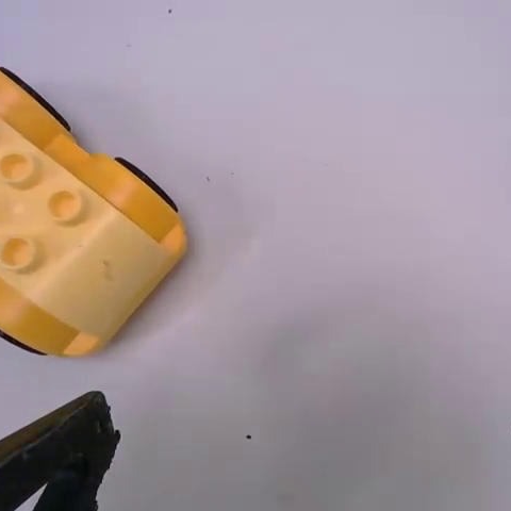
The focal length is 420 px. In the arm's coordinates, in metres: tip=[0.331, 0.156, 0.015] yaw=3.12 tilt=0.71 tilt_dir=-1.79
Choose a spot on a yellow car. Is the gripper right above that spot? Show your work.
Yellow car: pixel (78, 234)
Going straight down, the gripper lands at: (291, 395)
Offset right in the image ~ -0.062 m
Offset up in the image ~ 0.046 m
Image right, in the arm's axes = (cos(yaw), sin(yaw)) = (cos(3.12), sin(3.12)) = (-1.000, 0.022)
Image up, in the arm's axes = (-sin(yaw), cos(yaw)) = (-0.022, -1.000)
Move = offset right * image right + offset up * image up = -0.062 * (-1.000, 0.022) + 0.046 * (-0.022, -1.000) = (0.061, -0.047) m
Goal = tip + move = (0.331, 0.156) + (0.061, -0.047) = (0.392, 0.109) m
Distance to move = sqrt(0.061**2 + (-0.047)**2) = 0.077 m
Lined up (within 0.02 m)? 0.077 >= 0.02, so no
